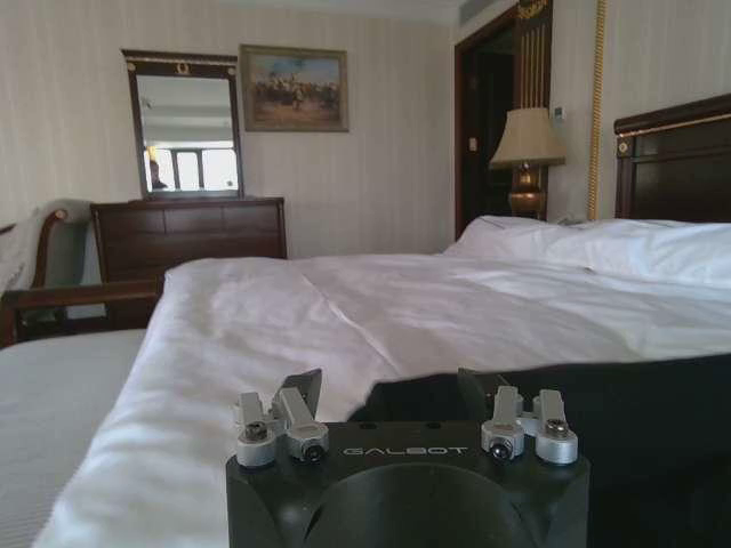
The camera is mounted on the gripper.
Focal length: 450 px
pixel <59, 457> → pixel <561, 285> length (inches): 37.0
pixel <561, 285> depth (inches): 36.4
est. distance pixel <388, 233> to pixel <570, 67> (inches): 70.7
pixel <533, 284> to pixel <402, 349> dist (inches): 19.1
